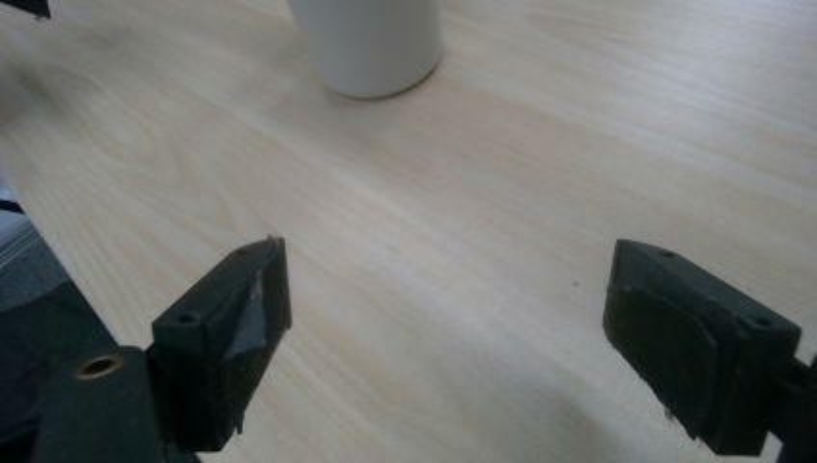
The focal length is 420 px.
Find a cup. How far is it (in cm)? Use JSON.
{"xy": [372, 39], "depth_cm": 19.2}
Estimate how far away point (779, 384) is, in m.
0.063
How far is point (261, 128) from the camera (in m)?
0.221
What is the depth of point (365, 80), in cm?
20.9
